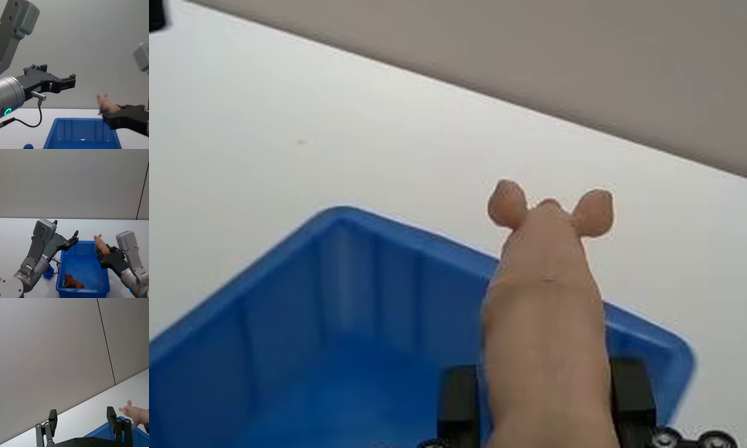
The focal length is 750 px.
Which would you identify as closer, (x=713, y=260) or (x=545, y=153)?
(x=713, y=260)

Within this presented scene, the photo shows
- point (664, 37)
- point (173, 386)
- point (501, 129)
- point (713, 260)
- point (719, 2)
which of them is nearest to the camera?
point (173, 386)

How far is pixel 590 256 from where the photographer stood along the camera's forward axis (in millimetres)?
444

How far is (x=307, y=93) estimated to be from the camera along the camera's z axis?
1.927 feet

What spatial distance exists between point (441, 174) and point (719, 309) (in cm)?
20.2

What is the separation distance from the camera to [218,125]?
0.543 meters

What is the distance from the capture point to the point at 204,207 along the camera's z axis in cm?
46.9

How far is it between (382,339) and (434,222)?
0.109 meters

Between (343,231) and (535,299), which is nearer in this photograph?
(535,299)

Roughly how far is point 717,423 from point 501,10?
35.2 cm

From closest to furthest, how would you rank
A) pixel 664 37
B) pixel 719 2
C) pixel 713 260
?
1. pixel 713 260
2. pixel 719 2
3. pixel 664 37

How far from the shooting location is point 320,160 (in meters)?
0.515

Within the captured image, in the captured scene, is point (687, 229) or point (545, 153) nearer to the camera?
point (687, 229)

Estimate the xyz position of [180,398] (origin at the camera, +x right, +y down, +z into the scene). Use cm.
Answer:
(-10.0, 6.6, 29.5)

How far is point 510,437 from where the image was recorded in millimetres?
151

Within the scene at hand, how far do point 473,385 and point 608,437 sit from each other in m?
0.031

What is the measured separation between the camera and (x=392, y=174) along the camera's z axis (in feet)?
1.653

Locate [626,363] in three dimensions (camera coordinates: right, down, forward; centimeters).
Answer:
(4.0, 3.1, 16.3)

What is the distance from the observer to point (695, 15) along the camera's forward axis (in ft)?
1.600

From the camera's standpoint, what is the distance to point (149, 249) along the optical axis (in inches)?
17.22

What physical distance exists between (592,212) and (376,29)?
0.500 metres

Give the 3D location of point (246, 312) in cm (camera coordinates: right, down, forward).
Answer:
(-8.1, 3.6, 31.2)

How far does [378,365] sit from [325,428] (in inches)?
1.63
